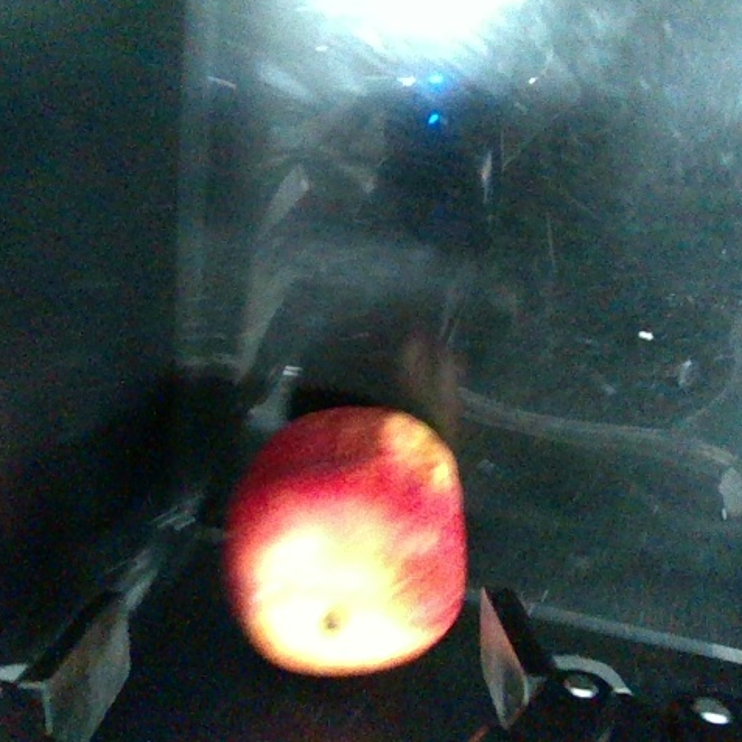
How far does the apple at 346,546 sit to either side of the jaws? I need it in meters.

0.010 meters right

